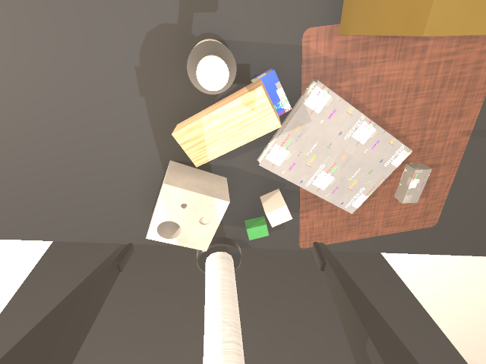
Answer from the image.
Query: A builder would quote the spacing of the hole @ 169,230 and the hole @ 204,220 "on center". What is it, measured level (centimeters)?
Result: 5.6
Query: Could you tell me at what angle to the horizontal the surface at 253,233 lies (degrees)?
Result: 0
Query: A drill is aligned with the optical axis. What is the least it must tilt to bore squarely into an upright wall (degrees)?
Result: 59
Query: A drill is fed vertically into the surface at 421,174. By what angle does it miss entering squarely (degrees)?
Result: 2
